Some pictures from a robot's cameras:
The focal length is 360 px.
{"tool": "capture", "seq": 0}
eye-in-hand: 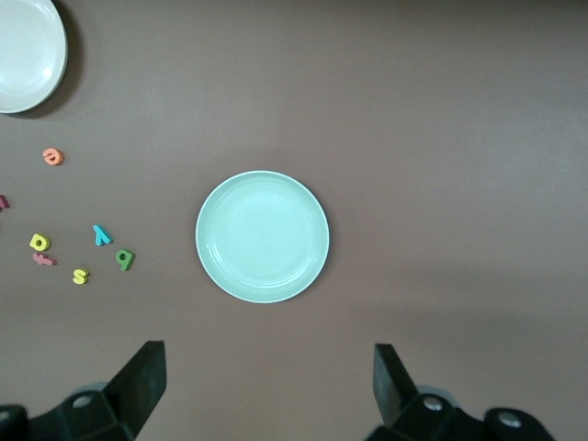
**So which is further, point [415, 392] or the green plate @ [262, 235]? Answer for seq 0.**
Farther: the green plate @ [262, 235]

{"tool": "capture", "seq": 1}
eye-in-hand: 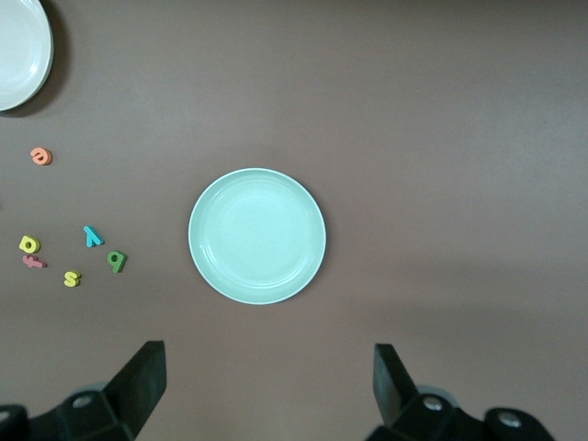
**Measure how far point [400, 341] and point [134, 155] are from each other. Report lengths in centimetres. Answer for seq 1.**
Roughly 49.5 centimetres.

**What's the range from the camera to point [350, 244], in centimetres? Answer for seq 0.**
54.4 centimetres.

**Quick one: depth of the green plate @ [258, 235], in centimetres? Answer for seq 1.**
It's 53.0 centimetres away.

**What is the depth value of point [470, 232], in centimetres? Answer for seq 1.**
51.3 centimetres or so.

